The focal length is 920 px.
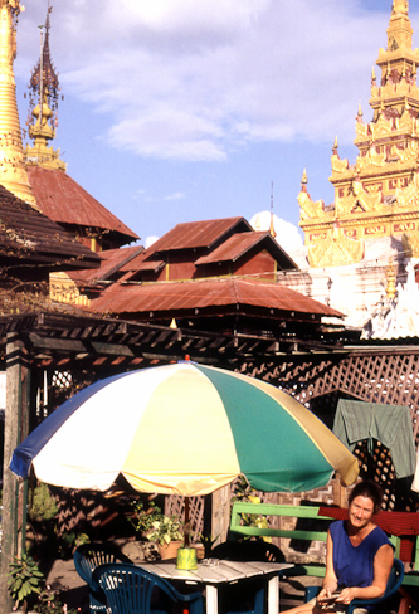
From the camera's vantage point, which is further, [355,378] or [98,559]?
[355,378]

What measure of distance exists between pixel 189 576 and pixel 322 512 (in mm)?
2967

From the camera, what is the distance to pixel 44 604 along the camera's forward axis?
8.61 m

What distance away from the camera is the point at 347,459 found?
267 inches

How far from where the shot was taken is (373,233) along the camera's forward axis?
54342 millimetres

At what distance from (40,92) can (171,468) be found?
151 feet

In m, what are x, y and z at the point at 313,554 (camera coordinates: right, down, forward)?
(1.57, 3.71, 13.77)

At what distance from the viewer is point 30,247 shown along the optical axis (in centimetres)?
1725

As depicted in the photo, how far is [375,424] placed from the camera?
501 inches

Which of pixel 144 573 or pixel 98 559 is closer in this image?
pixel 144 573

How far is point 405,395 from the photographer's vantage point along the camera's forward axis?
1244cm

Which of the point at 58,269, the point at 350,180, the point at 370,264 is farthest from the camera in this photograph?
the point at 350,180

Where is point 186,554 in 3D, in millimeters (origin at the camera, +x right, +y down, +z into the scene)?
(-168, 1830, 6793)

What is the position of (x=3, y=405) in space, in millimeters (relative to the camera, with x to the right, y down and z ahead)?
(-5408, 2589, 24110)

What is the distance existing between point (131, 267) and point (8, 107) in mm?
6036

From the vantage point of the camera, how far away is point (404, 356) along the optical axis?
12453 mm

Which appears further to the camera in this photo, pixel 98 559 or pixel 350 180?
pixel 350 180

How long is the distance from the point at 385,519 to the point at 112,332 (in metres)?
3.64

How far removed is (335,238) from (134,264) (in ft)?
74.8

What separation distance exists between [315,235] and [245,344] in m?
46.4

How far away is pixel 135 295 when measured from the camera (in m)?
24.0

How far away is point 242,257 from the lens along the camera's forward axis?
87.1ft

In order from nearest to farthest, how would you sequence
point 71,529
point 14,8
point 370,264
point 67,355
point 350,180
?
point 67,355 < point 71,529 < point 14,8 < point 370,264 < point 350,180
